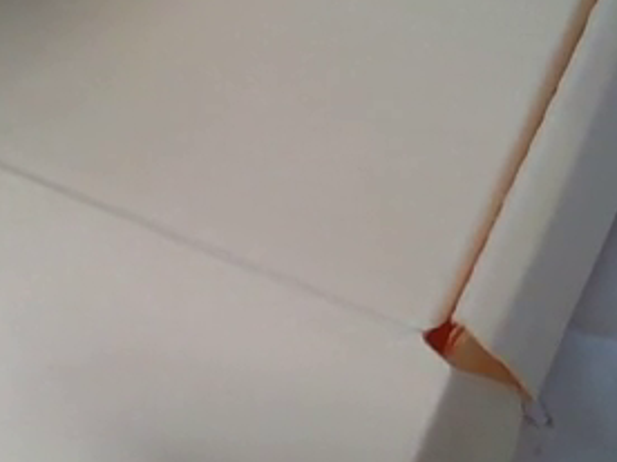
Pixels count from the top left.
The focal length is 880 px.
What's the camera depth reading for the surface at [164, 443]? Answer in cm. Just the number.

10.3

Quick one: depth of the surface at [285, 88]? Answer in cm. Just the number.

11.0

please estimate depth for the surface at [224, 293]
Answer in cm. Just the number.

10.5

Is the surface at [352, 5] less than 7cm from the camera?

no

The surface at [253, 65] closer than 7cm to the lens?

no

So how far away from us is the surface at [336, 206] in this picture? Answer in cm. Just the number.

10.3

camera to the surface at [533, 132] distance pls
Answer in cm. Just the number.

9.8

